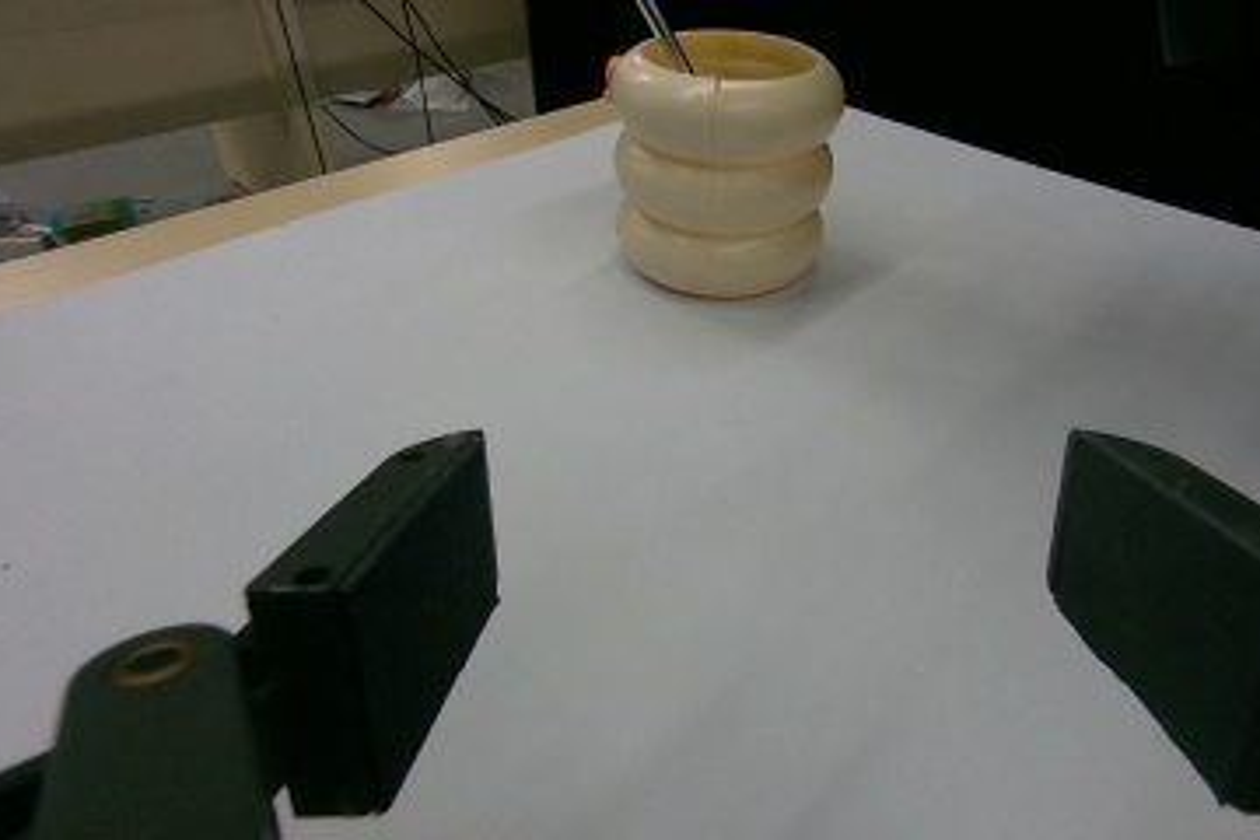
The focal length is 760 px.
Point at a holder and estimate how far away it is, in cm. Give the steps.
Location: (726, 166)
Endpoints: (617, 164), (831, 164)
Size in the image = 831 - 617 = 214 px
Physical size ≈ 9.5 cm
Depth = focal length · physical size / size in the image = 760 · 9.5 / 214 = 33.7 cm
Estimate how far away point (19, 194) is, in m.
1.73
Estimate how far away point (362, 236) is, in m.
0.40
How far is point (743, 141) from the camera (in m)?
0.31
